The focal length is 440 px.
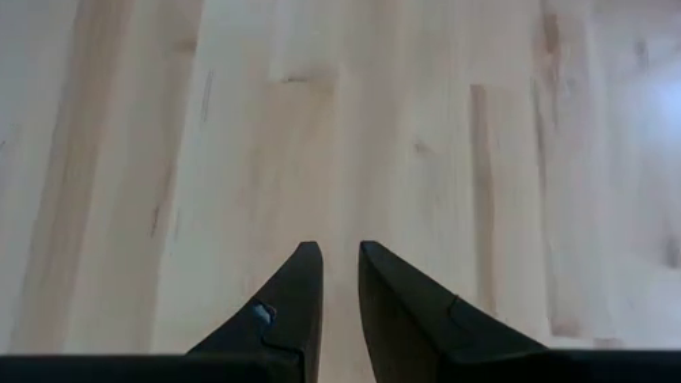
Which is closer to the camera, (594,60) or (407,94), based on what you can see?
(407,94)

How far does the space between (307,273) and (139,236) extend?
18.3 centimetres

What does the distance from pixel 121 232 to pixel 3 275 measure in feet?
0.206

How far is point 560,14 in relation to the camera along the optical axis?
32.2cm

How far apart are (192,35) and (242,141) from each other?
0.077 meters

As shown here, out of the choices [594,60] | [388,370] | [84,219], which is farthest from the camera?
[594,60]

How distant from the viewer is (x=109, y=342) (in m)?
0.219

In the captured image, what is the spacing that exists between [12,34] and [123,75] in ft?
0.233

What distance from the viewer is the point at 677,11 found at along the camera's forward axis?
13.41 inches

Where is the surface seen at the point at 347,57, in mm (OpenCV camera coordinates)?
(4, -86, 285)

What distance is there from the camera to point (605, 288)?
274 mm

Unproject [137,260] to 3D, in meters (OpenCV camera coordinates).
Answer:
(-0.110, 0.037, 0.232)

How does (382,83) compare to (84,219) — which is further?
(382,83)

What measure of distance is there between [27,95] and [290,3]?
0.556 feet

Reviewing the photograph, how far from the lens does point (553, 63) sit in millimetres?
311

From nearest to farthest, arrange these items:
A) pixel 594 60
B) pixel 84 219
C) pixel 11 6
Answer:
pixel 84 219 < pixel 11 6 < pixel 594 60

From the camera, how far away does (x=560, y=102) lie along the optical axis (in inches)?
11.94

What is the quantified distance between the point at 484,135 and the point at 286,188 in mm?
131

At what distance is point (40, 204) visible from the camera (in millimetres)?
230

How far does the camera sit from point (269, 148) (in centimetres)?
26.0

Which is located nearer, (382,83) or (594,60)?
(382,83)

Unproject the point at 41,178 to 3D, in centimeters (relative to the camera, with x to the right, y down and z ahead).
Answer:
(-16.6, -0.7, 23.3)

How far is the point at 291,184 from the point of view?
0.257 metres
